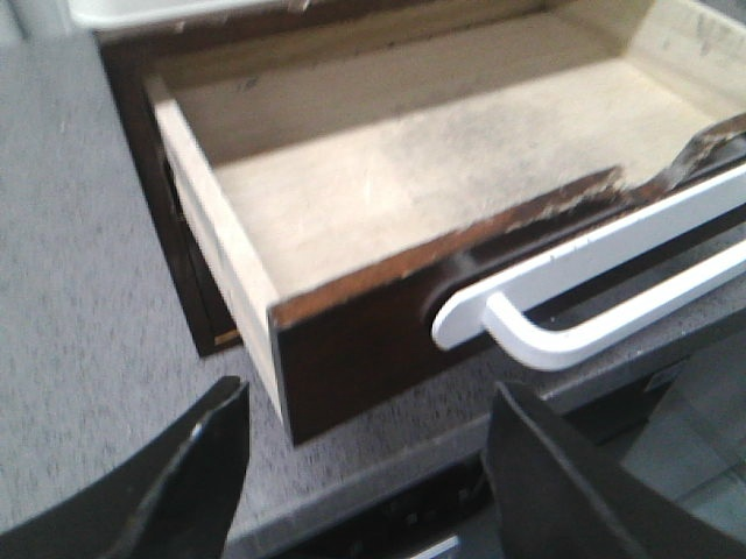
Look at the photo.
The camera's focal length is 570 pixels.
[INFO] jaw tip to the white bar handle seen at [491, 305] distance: 10.0cm
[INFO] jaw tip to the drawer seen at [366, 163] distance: 23.4cm
